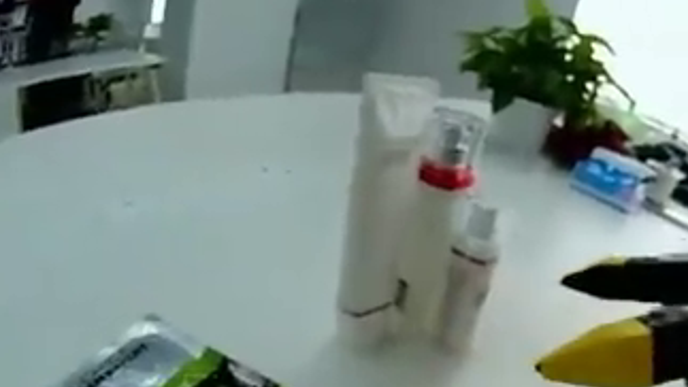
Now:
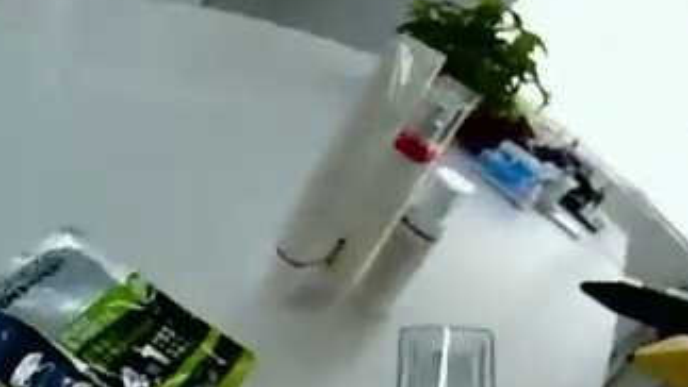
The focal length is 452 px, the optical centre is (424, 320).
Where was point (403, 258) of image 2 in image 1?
[462, 287]
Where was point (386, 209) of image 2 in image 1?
[434, 242]
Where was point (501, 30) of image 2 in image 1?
[558, 40]
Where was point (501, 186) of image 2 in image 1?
[603, 194]
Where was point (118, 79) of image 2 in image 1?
[191, 179]
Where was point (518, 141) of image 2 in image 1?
[611, 146]
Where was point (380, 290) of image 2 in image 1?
[448, 323]
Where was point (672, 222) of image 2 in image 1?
out of view
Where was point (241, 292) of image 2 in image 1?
[316, 350]
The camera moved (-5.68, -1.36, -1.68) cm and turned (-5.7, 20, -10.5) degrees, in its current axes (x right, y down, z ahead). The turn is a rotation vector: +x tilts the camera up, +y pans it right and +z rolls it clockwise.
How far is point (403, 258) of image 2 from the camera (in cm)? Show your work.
In image 1: (462, 287)
Lens distortion: small
Corrected for the turn = (462, 287) rotated by (5.7, -20, 10.5) degrees = (312, 232)
Shift in x = 312 - 403 = -91 px
Pixels from centre = 312 - 424 = -112 px
Depth = (focal length · move right - pixels from centre · move ahead) / shift = (452 · (-5.68) - (-112) · (-1.68)) / (-91) = (-2567.36 - 188.16) / (-91) = -2755.52 / (-91) = 30.3 cm
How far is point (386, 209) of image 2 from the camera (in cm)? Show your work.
In image 1: (434, 242)
Lens distortion: small
Corrected for the turn = (434, 242) rotated by (5.7, -20, 10.5) degrees = (290, 178)
Shift in x = 290 - 386 = -96 px
Pixels from centre = 290 - 424 = -134 px
Depth = (focal length · move right - pixels from centre · move ahead) / shift = (452 · (-5.68) - (-134) · (-1.68)) / (-96) = (-2567.36 - 225.12) / (-96) = -2792.48 / (-96) = 29.1 cm
